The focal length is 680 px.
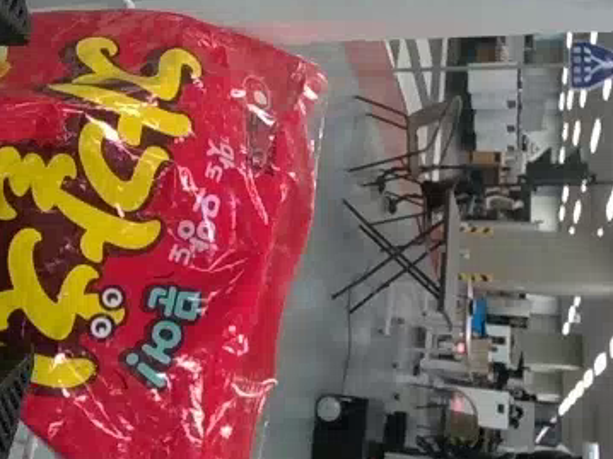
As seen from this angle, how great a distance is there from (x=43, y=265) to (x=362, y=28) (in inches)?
5.47

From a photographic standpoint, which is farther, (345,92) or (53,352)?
(345,92)

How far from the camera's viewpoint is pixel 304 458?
380.6cm

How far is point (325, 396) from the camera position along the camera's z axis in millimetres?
4007

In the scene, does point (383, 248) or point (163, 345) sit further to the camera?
point (383, 248)

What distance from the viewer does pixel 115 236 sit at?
196 millimetres

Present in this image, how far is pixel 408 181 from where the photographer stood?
16.769 feet

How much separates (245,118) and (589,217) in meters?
6.323

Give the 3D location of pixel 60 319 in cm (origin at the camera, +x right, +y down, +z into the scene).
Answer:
(-6.9, 2.5, 18.8)

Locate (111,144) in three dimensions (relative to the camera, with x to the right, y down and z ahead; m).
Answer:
(-0.057, -0.025, 0.194)

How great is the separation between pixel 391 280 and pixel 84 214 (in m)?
4.697

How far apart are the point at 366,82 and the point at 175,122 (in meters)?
4.613

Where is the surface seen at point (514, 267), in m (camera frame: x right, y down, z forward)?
(1.824, 0.325, 5.970)

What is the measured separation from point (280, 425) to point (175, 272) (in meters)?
3.423

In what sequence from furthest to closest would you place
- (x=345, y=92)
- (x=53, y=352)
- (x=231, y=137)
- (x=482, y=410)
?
(x=482, y=410) > (x=345, y=92) > (x=231, y=137) > (x=53, y=352)

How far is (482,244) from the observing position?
5.979 meters

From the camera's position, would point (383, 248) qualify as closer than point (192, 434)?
No

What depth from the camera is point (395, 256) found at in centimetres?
462.2

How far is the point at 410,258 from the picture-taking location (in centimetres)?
510.5

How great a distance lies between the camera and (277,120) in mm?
236

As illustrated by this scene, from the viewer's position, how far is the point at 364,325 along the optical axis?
4767mm

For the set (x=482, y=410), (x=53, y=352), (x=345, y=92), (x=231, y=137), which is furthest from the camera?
(x=482, y=410)

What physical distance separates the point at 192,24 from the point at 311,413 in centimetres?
383.1
